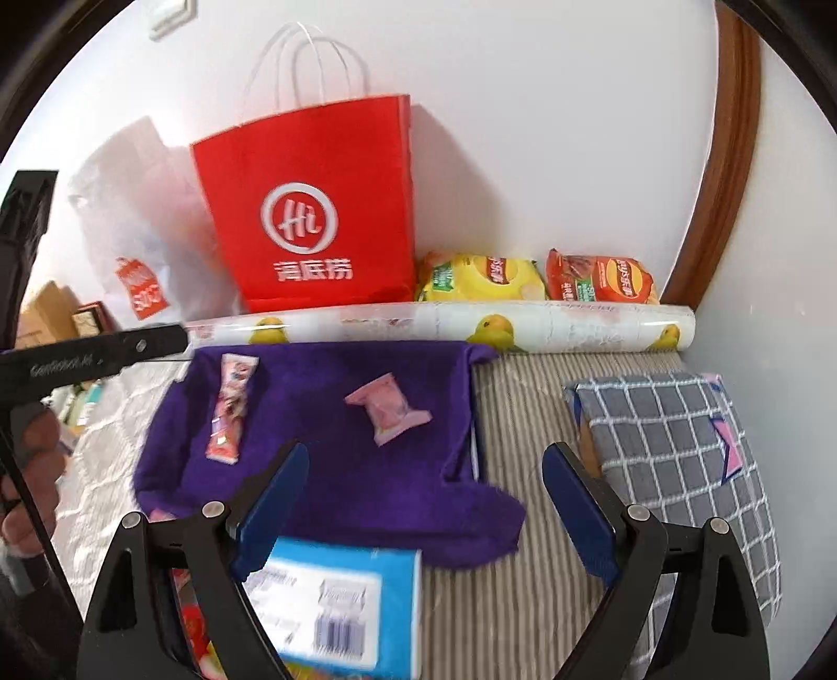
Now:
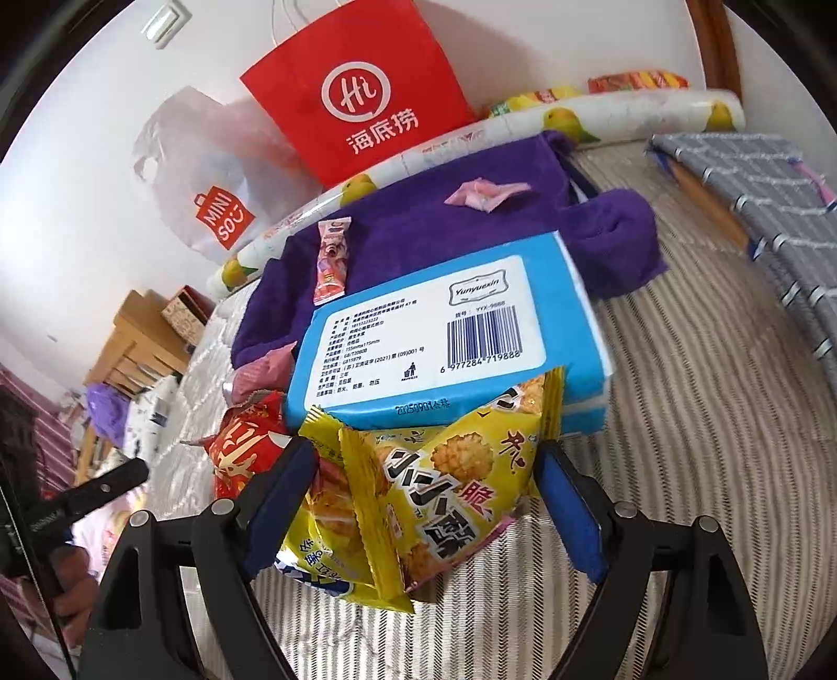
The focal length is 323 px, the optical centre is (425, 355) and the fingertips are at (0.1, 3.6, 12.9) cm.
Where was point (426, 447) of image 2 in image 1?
out of view
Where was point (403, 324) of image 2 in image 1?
[285, 598]
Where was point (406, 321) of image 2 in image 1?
[287, 597]
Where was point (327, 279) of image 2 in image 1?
[222, 439]
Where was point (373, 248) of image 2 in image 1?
[271, 414]
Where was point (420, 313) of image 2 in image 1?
[298, 595]
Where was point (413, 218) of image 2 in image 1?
[314, 395]
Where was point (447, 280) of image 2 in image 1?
[322, 572]
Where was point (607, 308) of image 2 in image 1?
[450, 579]
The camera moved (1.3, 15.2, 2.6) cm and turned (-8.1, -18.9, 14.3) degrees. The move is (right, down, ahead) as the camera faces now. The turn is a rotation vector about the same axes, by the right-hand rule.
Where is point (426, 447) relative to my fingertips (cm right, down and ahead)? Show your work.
In image 1: out of view, so can't triangulate
Depth ≈ 9.8 cm
Right of the camera = (x − centre x) × depth ÷ focal length = (426 − 425) × 9.8 ÷ 323 = 0.0 cm
Down from the camera = (y − centre y) × depth ÷ focal length = (447 − 355) × 9.8 ÷ 323 = 2.8 cm
Offset = (right, down, depth) − fingertips = (0.0, 2.8, 9.8) − (0.1, 3.6, 12.9) = (-0.1, -0.8, -3.1) cm
Would the fingertips close on that exact spot? maybe
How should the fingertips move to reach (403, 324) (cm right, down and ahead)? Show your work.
In image 1: (285, 598)
Lens distortion: too large to triangulate
Depth ≈ 14.9 cm
Right of the camera = (x − centre x) × depth ÷ focal length = (403 − 425) × 14.9 ÷ 323 = -1.0 cm
Down from the camera = (y − centre y) × depth ÷ focal length = (324 − 355) × 14.9 ÷ 323 = -1.4 cm
Offset = (right, down, depth) − fingertips = (-1.0, -1.4, 14.9) − (0.1, 3.6, 12.9) = (-1.1, -5.0, 2.0) cm
Would the fingertips close on that exact spot? no
